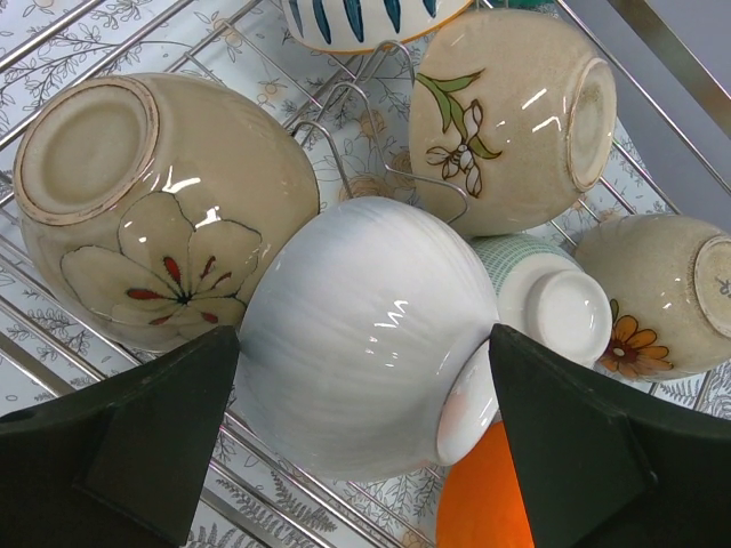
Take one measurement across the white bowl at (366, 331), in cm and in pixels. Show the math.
True span ≈ 10.2 cm
Edges: (367, 196), (367, 481)
Span in the image = 481 - 196 = 285 px
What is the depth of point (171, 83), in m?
0.145
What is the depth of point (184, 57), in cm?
26.1
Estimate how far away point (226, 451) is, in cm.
23.6
